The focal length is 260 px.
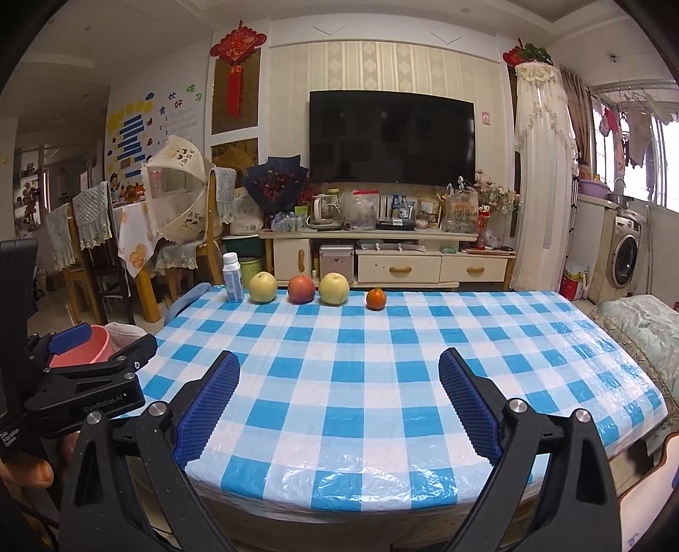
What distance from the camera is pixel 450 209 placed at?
1585 mm

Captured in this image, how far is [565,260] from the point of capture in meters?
1.47

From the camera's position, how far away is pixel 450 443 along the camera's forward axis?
279mm

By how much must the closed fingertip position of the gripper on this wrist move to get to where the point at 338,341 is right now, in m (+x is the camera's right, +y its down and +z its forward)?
(-0.009, 0.086, 0.395)

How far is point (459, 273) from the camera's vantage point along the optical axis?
5.463 ft

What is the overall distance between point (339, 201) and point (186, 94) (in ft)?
5.67

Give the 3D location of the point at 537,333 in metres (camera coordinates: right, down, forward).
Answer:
(0.476, 0.126, 0.496)

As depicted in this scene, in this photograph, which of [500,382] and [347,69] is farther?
[347,69]

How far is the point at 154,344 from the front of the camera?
15.9 cm

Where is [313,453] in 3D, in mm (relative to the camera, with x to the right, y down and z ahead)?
(-35, 219, 279)

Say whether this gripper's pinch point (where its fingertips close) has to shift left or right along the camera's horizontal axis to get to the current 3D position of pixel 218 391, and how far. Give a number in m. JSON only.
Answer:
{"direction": "left", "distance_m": 0.050}

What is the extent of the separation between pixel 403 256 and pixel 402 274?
11.6 centimetres

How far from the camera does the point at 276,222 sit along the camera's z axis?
1.60 meters

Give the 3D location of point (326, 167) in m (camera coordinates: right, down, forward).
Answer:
(-0.104, -0.807, 1.729)

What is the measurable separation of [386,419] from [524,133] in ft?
6.74

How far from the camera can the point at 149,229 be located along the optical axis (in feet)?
4.05

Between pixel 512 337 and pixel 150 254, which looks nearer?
pixel 512 337

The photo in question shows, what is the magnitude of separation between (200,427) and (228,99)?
2259 mm

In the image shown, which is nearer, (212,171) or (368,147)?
(212,171)

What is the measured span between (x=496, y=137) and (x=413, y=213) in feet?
3.30

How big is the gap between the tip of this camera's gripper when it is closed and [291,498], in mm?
233

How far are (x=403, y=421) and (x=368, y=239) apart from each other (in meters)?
1.45

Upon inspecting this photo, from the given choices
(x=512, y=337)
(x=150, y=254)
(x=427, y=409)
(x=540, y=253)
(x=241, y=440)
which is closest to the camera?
(x=241, y=440)

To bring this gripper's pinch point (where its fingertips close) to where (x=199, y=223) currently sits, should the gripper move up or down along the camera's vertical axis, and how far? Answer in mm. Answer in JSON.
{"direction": "up", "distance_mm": 408}

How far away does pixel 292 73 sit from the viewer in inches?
59.00

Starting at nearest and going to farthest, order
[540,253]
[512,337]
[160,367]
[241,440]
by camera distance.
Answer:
[241,440]
[160,367]
[512,337]
[540,253]

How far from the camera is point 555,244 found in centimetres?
137.5
